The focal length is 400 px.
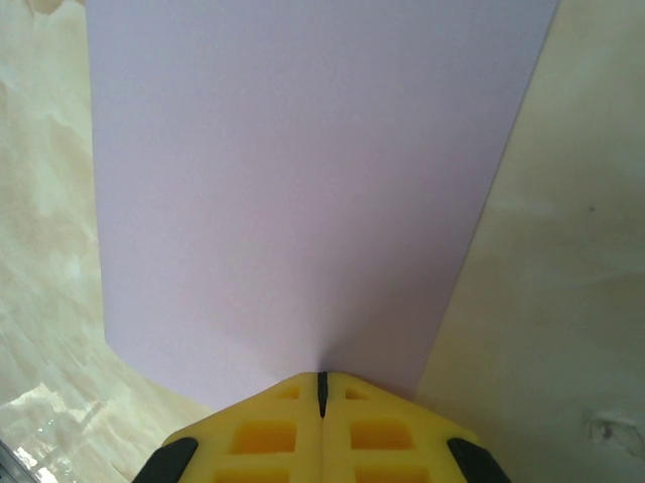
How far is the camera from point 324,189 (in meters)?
0.079

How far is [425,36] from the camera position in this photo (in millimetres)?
61

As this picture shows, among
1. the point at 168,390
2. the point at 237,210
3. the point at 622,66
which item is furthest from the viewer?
the point at 168,390

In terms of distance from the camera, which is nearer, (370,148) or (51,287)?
(370,148)

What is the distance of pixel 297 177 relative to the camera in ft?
0.266

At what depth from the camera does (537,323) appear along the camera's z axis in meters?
0.065

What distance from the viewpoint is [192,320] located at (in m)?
0.114

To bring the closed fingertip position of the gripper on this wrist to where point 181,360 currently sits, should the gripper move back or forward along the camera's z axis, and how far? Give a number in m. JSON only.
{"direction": "forward", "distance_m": 0.030}

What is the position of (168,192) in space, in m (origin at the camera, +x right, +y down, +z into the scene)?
(-0.040, -0.014, 0.103)

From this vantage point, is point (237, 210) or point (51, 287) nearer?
point (237, 210)

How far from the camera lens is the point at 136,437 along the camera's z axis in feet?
0.515

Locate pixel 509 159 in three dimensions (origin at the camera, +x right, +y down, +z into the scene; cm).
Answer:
(2.9, -1.3, 6.0)

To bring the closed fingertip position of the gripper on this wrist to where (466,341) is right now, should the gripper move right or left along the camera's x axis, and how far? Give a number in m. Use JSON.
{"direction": "right", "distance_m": 0.026}

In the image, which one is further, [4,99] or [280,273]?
[4,99]

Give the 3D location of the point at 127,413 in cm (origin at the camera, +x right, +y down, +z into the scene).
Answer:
(-7.7, 6.6, 15.5)

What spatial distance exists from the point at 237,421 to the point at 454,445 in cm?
3.6

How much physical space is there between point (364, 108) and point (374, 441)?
0.060 metres

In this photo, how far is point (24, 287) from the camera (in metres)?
0.172

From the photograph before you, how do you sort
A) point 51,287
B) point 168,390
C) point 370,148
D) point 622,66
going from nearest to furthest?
point 622,66
point 370,148
point 168,390
point 51,287

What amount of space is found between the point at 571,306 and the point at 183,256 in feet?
0.295

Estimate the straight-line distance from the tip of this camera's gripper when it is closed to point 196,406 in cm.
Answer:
5.6

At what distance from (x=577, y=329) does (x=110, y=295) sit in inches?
5.29

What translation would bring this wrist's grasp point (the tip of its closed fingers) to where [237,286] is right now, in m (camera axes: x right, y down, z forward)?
(-0.022, -0.025, 0.007)

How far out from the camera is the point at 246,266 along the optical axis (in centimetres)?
9.6

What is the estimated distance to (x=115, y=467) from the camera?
178 mm

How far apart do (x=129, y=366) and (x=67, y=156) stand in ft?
0.247

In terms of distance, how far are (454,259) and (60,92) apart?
0.120m
